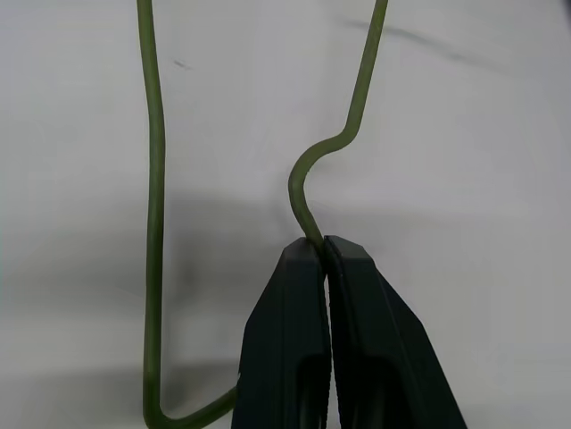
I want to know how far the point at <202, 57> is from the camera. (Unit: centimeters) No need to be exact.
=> 13cm
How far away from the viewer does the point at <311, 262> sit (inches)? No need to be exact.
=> 3in
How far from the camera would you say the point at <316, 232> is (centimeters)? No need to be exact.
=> 10cm
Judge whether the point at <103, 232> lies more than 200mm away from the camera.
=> no
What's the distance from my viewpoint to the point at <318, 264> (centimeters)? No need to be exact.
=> 8cm
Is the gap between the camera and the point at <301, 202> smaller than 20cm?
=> yes
